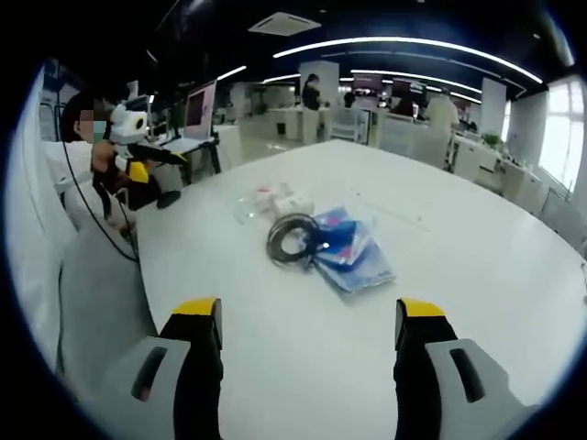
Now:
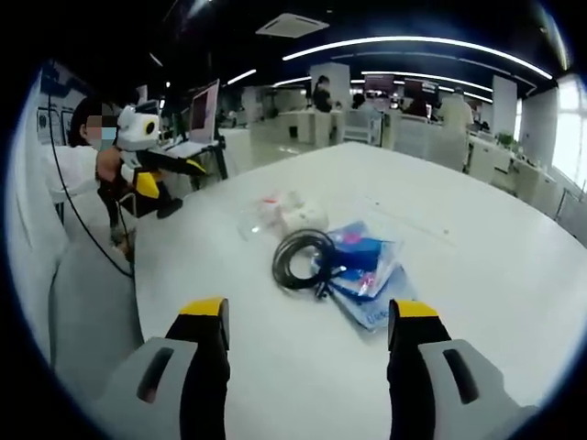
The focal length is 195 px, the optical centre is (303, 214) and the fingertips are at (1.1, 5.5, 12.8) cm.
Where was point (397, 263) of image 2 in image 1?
[372, 239]
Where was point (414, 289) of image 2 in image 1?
[387, 262]
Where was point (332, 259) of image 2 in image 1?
[317, 238]
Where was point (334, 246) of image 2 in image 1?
[319, 227]
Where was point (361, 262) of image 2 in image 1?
[340, 238]
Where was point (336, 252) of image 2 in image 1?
[320, 232]
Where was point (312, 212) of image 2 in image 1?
[300, 199]
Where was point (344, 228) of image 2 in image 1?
[328, 213]
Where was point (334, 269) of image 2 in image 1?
[318, 246]
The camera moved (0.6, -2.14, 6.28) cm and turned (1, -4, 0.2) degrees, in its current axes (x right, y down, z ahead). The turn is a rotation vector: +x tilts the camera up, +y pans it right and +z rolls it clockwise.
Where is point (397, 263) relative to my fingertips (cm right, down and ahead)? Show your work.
In image 1: (372, 239)
Lens distortion: too large to triangulate
Depth ~ 29.5 cm
Right of the camera ~ 15.9 cm
Down from the camera ~ 8.3 cm
From the fingertips = (right, down, depth) - fingertips = (15.9, 8.3, 29.5) - (1.1, 5.5, 12.8) = (14.8, 2.8, 16.7) cm
Between the fingers? no
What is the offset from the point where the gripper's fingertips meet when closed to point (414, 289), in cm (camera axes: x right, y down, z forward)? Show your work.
In image 1: (387, 262)
Lens distortion: too large to triangulate
Depth ~ 25.2 cm
Right of the camera ~ 17.2 cm
Down from the camera ~ 11.6 cm
From the fingertips = (right, down, depth) - fingertips = (17.2, 11.6, 25.2) - (1.1, 5.5, 12.8) = (16.1, 6.1, 12.4) cm
Between the fingers? no
